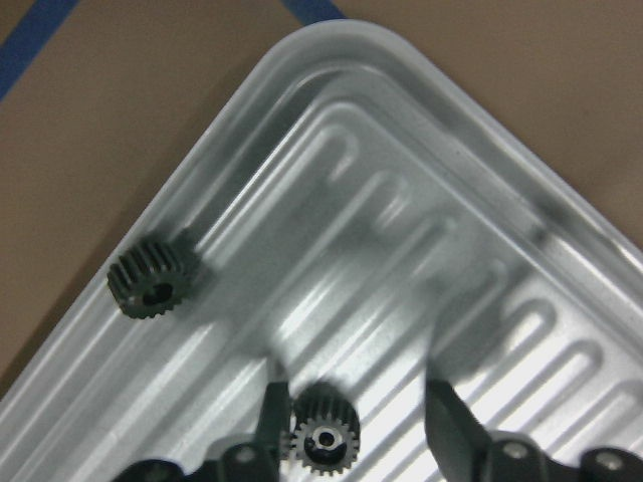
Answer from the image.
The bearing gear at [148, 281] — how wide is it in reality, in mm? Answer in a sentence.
To fit around the bearing gear at [148, 281], the fingers should spread 21 millimeters.
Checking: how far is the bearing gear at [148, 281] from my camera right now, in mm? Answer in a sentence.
The bearing gear at [148, 281] lies at roughly 128 millimeters from the camera.
